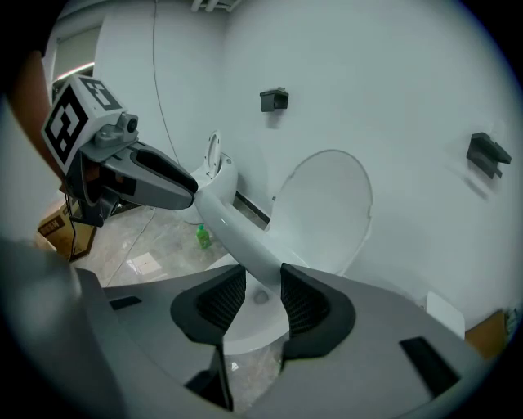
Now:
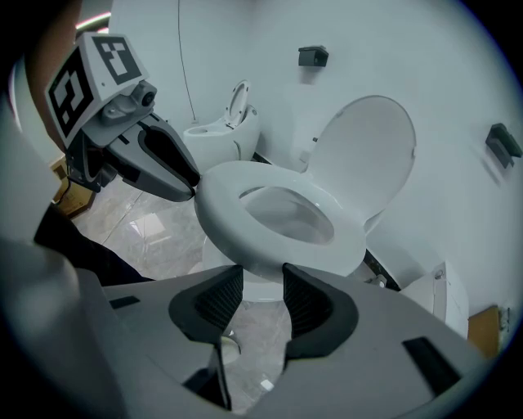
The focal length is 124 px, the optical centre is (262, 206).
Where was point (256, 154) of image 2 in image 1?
[239, 194]
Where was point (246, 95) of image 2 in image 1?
[218, 147]
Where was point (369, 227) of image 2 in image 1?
hidden
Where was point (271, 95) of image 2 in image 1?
[245, 140]
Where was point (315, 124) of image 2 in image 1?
[284, 169]
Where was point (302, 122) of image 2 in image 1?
[273, 166]
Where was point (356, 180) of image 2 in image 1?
[313, 241]
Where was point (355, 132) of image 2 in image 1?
[308, 193]
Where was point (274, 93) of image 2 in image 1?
[247, 138]
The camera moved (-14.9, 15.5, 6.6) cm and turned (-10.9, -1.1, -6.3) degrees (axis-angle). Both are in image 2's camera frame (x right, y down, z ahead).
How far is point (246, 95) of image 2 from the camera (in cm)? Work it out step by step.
Match in image 1: (218, 147)
Lens distortion: too large to triangulate
Estimated depth ≈ 72.4 cm
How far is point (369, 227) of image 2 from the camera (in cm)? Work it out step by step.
Match in image 1: hidden, so can't triangulate
Estimated depth ≈ 35.9 cm
